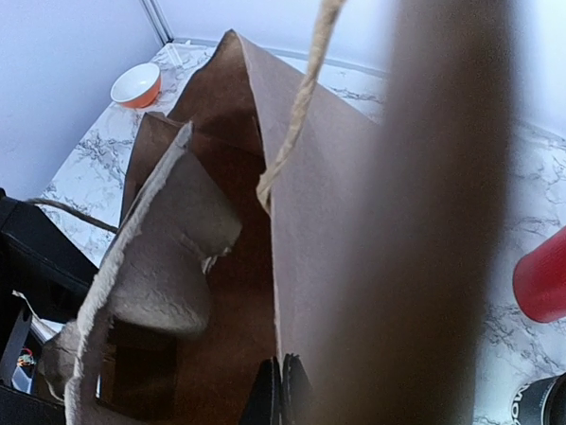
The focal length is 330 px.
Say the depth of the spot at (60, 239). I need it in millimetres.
105 millimetres.
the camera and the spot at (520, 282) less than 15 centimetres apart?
No.
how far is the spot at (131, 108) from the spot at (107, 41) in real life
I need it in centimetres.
22.5 centimetres.
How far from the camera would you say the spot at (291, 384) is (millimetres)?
76 millimetres.
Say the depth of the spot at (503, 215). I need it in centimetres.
41.2 centimetres.
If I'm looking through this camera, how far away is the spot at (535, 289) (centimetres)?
31.4 centimetres.
